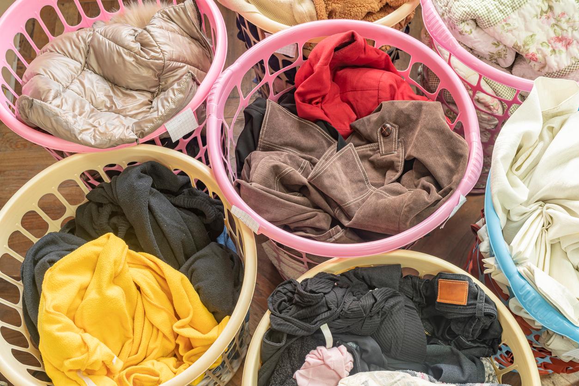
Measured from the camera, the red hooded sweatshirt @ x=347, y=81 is 115.1cm away.
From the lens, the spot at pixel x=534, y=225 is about 96.7cm away.
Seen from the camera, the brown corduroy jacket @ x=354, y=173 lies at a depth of 107.4cm.
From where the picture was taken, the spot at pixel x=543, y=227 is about 97.6cm away.
